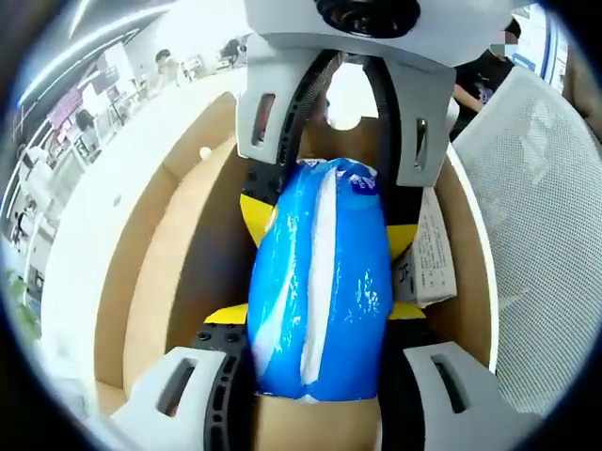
The z-distance from the camera to the spot at (398,256) is 0.115 meters.
Of the spot at (465,252) and the spot at (331,322), nearest the camera position is the spot at (331,322).
In the depth comparison of the spot at (315,349) and the spot at (367,249), the closer one is the spot at (315,349).
Looking through the camera, the spot at (324,92) is about 0.090 meters away.
Seen from the camera, the spot at (265,230) lies at a depth of 0.105 meters.
The vector from the spot at (367,249) to the spot at (331,322) has a length of 0.037 meters.
